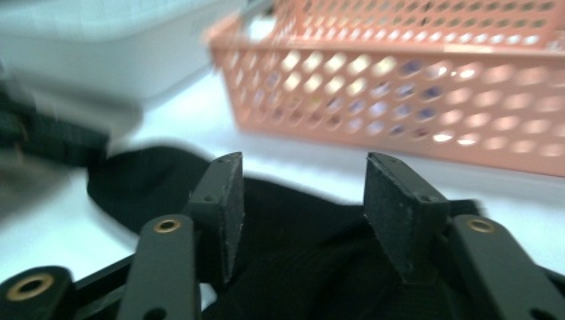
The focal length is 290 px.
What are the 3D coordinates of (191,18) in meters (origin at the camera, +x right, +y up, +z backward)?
(-0.098, 0.153, -0.311)

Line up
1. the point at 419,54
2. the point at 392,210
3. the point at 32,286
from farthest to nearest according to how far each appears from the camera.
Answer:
the point at 419,54
the point at 392,210
the point at 32,286

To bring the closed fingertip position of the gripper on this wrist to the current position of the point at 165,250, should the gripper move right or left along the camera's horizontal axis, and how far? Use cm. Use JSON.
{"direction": "left", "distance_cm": 3.3}

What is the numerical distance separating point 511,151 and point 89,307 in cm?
22.7

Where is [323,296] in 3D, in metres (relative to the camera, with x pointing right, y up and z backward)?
(0.019, -0.064, -0.135)

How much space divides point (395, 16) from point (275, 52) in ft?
0.694

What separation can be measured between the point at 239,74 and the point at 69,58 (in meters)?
0.205

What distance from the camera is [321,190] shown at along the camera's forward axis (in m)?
0.197

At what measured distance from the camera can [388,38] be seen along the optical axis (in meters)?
0.343

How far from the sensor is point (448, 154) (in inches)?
7.90

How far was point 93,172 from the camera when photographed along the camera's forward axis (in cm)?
20.0

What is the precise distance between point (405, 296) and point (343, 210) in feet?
0.217

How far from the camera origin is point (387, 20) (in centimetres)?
33.4

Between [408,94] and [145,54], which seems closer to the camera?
[408,94]

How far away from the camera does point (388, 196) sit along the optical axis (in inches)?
3.37

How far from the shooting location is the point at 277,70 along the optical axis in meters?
0.201

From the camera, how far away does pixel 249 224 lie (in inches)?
6.84

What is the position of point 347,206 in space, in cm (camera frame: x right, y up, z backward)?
(4.0, -2.9, -17.9)

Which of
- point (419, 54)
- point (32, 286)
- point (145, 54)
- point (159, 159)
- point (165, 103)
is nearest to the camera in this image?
point (32, 286)

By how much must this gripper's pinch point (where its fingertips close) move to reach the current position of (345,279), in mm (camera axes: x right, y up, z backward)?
(20, -47, -16)

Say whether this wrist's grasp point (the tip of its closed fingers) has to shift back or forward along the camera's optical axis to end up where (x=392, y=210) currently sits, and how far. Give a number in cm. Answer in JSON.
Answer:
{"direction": "back", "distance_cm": 2.9}

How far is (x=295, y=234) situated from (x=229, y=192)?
0.095 meters

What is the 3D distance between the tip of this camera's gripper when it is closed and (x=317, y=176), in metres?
0.096

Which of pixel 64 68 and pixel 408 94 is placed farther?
pixel 64 68

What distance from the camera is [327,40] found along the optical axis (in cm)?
37.0

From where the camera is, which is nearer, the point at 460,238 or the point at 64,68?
the point at 460,238

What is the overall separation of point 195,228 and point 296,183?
0.135m
